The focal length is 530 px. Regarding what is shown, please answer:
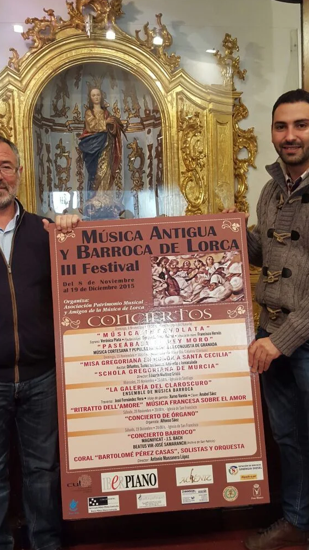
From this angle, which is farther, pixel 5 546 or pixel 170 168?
pixel 170 168

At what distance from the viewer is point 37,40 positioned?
2.86 metres

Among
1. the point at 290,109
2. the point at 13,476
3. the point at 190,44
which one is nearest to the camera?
the point at 290,109

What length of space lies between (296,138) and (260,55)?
141cm

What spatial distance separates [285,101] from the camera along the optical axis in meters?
1.73

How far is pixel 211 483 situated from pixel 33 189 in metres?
1.84

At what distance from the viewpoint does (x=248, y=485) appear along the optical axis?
1.80 m

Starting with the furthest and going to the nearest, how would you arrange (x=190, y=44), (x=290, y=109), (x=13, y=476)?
(x=190, y=44) → (x=13, y=476) → (x=290, y=109)

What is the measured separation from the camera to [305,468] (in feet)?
6.40

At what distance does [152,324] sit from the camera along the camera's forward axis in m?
1.77

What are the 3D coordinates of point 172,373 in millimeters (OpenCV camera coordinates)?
(60, 326, 1780)

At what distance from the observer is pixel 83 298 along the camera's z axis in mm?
1748

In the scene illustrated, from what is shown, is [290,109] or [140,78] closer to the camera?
[290,109]

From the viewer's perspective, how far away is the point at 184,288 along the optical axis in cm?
177

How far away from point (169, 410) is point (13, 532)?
0.84 m

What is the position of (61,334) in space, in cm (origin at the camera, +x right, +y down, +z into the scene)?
(-30, 20, 174)

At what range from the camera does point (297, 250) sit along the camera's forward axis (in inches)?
68.5

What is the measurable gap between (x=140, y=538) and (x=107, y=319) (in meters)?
0.95

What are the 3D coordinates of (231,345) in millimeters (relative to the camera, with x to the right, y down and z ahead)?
(257, 234, 1790)

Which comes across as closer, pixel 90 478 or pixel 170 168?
pixel 90 478

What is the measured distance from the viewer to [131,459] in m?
1.77

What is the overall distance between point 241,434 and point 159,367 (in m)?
0.35

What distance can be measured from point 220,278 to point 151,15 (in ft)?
6.14
